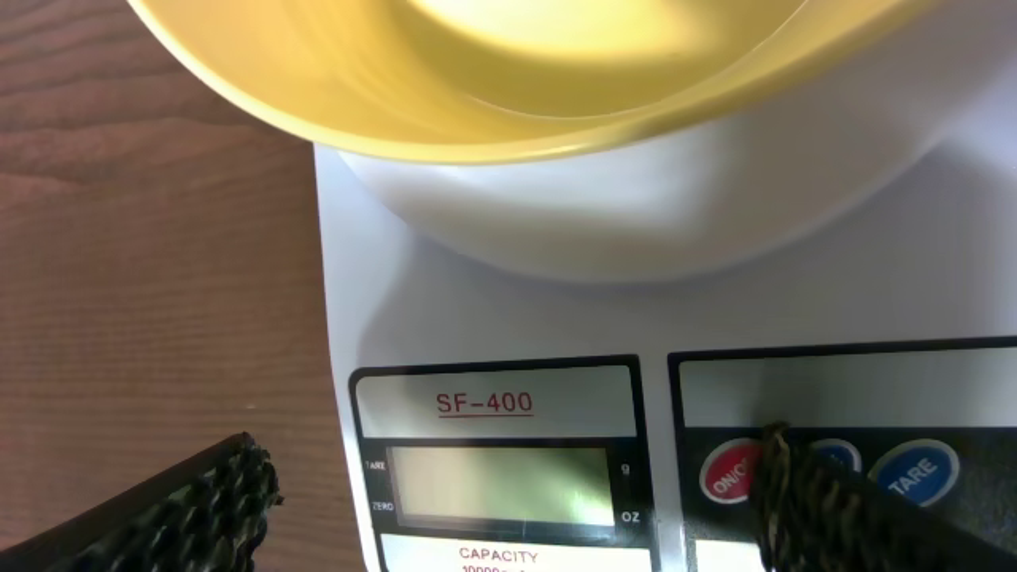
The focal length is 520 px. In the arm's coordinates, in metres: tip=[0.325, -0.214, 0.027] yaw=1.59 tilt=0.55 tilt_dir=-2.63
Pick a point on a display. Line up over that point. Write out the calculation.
Display: pixel (477, 496)
Spot straight below the gripper: (529, 445)
Gap right in the image: about -0.013 m
Gap up in the image: about -0.014 m
Image right, in the arm's axes = (cos(yaw), sin(yaw)) = (cos(1.59), sin(1.59)) = (-0.019, 1.000)
Image up, in the arm's axes = (-sin(yaw), cos(yaw)) = (-1.000, -0.019)
Move = gap right * image right + gap up * image up = -0.013 * (-0.019, 1.000) + (-0.014) * (-1.000, -0.019) = (0.014, -0.013) m
Goal = tip + move = (0.325, -0.214) + (0.014, -0.013) = (0.339, -0.227) m
Distance to move = sqrt(0.014^2 + (-0.013)^2) = 0.019 m
Already lined up (within 0.02 m)? 0.019 < 0.02, so yes
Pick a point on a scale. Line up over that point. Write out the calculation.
Scale: pixel (509, 318)
Spot straight below the gripper: (529, 445)
Gap right in the image: about -0.003 m
Gap up in the image: about 0.027 m
Image right, in the arm's axes = (cos(yaw), sin(yaw)) = (cos(1.59), sin(1.59)) = (-0.019, 1.000)
Image up, in the arm's axes = (-sin(yaw), cos(yaw)) = (-1.000, -0.019)
Move = gap right * image right + gap up * image up = -0.003 * (-0.019, 1.000) + 0.027 * (-1.000, -0.019) = (-0.027, -0.004) m
Goal = tip + move = (0.325, -0.214) + (-0.027, -0.004) = (0.298, -0.218) m
Distance to move = sqrt((-0.027)^2 + (-0.004)^2) = 0.027 m
Already lined up (within 0.02 m)? 0.027 >= 0.02, so no
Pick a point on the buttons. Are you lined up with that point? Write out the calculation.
Buttons: pixel (914, 474)
Spot straight below the gripper: (529, 445)
Gap right in the image: about 0.070 m
Gap up in the image: about 0.001 m
Image right, in the arm's axes = (cos(yaw), sin(yaw)) = (cos(1.59), sin(1.59)) = (-0.019, 1.000)
Image up, in the arm's axes = (-sin(yaw), cos(yaw)) = (-1.000, -0.019)
Move = gap right * image right + gap up * image up = 0.070 * (-0.019, 1.000) + 0.001 * (-1.000, -0.019) = (-0.002, 0.070) m
Goal = tip + move = (0.325, -0.214) + (-0.002, 0.070) = (0.323, -0.144) m
Distance to move = sqrt((-0.002)^2 + 0.070^2) = 0.070 m
Lined up (within 0.02 m)? 0.070 >= 0.02, so no
